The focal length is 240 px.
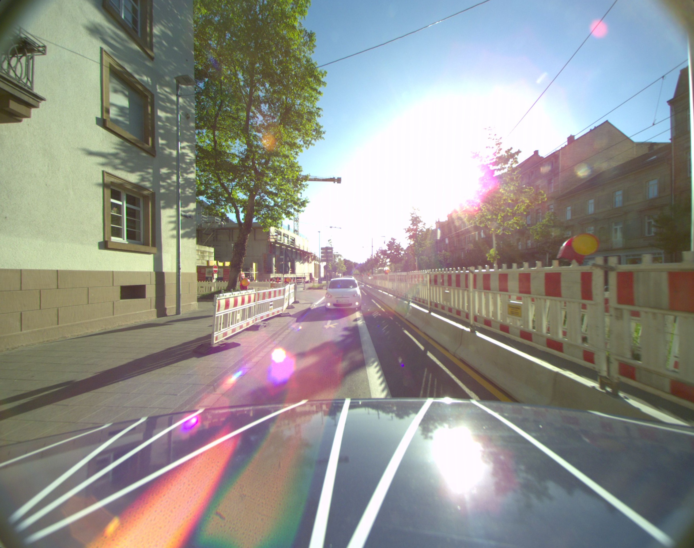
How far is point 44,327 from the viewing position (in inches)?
203

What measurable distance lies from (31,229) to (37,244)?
0.31 metres

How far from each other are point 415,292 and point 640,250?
107ft

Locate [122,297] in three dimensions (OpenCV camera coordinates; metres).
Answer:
(-6.67, 0.61, 7.20)

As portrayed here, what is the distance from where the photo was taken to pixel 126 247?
7260 millimetres

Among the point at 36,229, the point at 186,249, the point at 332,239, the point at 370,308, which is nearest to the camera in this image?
the point at 36,229

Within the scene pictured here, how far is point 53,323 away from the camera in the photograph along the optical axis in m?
5.31

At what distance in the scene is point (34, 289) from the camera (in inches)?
196

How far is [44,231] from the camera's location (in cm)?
518

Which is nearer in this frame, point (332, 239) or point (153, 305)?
point (153, 305)

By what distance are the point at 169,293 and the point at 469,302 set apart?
376 inches

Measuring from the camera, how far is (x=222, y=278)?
22938 mm

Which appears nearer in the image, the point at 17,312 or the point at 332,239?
the point at 17,312

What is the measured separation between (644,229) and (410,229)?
25.5m

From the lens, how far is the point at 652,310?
5.46 ft

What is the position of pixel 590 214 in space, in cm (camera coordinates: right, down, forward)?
(2951, -754, 2968)

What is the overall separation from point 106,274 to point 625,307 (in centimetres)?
969

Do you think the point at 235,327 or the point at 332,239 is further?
the point at 332,239

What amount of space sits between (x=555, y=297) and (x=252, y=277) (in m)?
27.2

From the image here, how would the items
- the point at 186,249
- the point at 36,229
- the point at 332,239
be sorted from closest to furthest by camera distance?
the point at 36,229 → the point at 186,249 → the point at 332,239

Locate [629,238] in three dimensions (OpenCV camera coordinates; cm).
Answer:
(2962, -406, 2572)

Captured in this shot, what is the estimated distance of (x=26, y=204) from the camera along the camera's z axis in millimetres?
4889

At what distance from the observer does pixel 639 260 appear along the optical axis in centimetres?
2497
